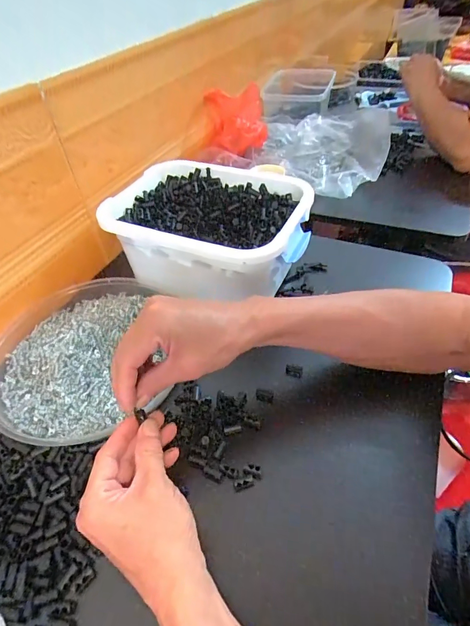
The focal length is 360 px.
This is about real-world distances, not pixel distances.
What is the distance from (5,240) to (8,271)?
3.7 centimetres

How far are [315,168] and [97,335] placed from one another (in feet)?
1.78

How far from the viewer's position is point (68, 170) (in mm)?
479

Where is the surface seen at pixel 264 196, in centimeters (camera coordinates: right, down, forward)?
(4.2, -16.5, 51.5)

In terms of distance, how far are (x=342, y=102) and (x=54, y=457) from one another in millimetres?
1178

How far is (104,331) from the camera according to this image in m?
0.44

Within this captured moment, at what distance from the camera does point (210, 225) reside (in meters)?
0.53

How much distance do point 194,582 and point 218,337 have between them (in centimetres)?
17.1

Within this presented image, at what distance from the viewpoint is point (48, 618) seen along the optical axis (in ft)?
0.90

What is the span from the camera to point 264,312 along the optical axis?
316 mm

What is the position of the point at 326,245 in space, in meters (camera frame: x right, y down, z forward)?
(0.146, -0.108, 0.582)

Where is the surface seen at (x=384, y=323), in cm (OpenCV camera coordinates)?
(14.2, 1.0, 34.4)

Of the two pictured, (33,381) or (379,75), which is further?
(379,75)

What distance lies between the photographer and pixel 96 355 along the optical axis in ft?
1.38

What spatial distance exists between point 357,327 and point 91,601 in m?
0.32

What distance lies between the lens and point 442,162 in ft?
2.53

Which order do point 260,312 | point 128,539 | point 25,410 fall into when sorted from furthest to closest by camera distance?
point 25,410 → point 260,312 → point 128,539

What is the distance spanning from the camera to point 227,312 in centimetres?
30.8

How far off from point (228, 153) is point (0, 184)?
0.42 metres

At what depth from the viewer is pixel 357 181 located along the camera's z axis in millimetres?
654

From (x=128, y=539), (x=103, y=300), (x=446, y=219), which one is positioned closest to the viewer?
(x=128, y=539)

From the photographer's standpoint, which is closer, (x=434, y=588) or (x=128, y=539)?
(x=128, y=539)

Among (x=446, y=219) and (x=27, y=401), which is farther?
(x=446, y=219)
